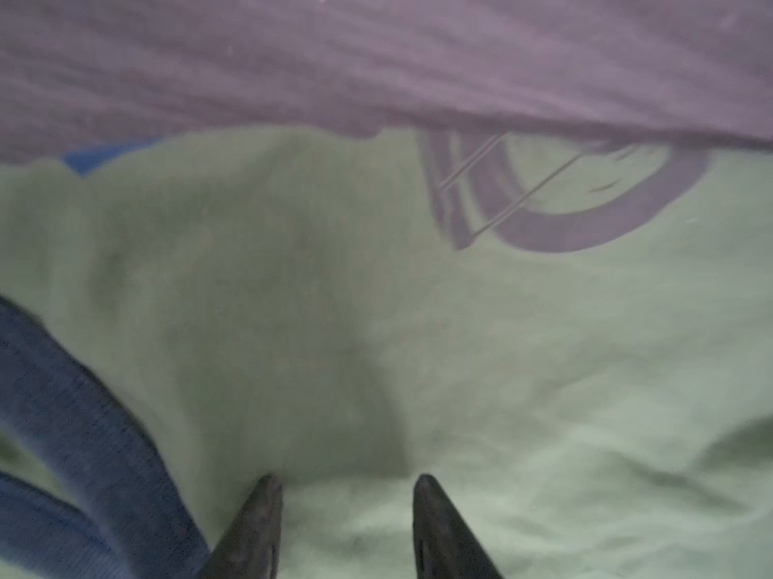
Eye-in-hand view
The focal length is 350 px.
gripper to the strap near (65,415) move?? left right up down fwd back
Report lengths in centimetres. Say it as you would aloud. Left seven centimetres, then up two centimetres, then forward one centimetre
